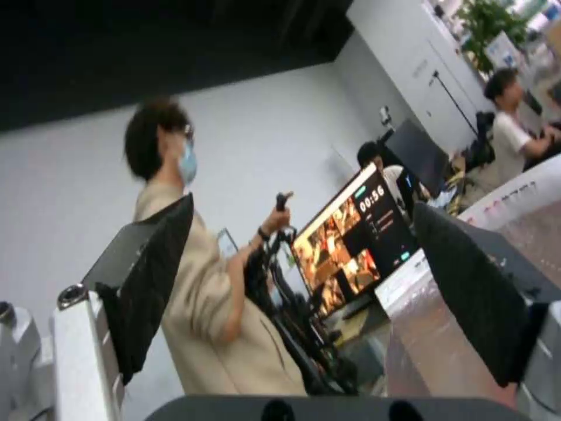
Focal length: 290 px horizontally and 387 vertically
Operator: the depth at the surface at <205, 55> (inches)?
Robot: Depth: 158.0 in.
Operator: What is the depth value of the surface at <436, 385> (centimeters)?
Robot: 38.9 cm from the camera.
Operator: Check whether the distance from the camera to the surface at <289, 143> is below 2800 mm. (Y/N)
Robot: N
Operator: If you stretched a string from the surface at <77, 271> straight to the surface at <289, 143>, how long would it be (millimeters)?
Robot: Looks like 3118 mm.
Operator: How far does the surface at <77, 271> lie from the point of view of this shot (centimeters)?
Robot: I'd estimate 240.8 cm.
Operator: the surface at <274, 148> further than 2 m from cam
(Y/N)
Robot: Y
